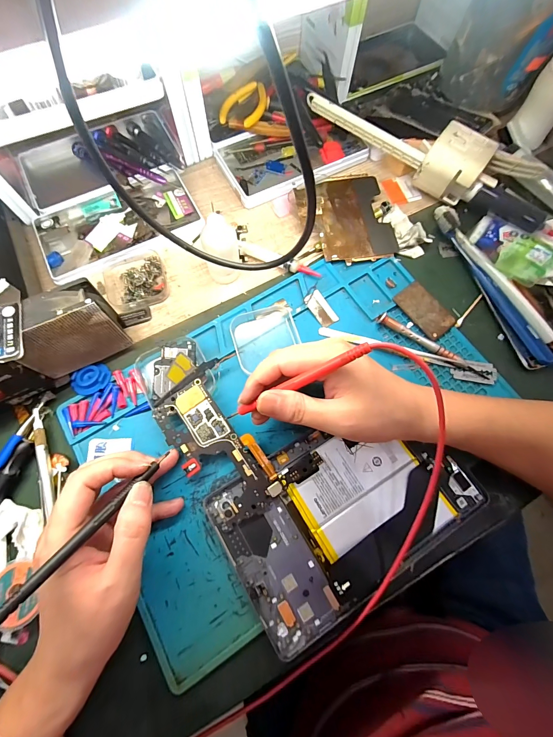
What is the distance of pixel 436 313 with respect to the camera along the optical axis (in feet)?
1.07

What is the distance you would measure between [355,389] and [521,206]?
31.6cm

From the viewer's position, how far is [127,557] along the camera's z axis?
196 millimetres

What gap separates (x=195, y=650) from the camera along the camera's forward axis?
241 mm

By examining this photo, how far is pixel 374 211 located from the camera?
359 mm

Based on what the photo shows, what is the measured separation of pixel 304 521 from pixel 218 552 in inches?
2.96

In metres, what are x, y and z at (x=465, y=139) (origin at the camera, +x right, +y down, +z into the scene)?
(0.207, -0.252, 0.338)

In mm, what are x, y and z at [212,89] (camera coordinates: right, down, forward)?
(-85, -368, 391)

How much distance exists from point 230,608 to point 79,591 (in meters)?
0.12

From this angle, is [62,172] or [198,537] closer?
[198,537]

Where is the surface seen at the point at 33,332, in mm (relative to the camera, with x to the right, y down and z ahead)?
(-182, -27, 224)

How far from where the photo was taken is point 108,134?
1.243 ft

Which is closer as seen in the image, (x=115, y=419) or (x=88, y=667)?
(x=88, y=667)

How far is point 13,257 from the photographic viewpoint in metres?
0.32

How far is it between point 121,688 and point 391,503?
0.806 feet

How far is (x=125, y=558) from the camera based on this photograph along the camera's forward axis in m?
0.20

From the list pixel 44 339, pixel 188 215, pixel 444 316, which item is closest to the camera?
pixel 44 339

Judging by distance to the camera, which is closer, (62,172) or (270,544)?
(270,544)

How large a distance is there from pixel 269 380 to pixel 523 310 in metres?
0.27

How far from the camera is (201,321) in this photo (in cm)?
32.6

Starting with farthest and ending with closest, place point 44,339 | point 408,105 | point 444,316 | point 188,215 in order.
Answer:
point 408,105 → point 188,215 → point 444,316 → point 44,339

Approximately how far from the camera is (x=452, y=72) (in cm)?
38.8

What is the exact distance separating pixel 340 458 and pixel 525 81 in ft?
1.64
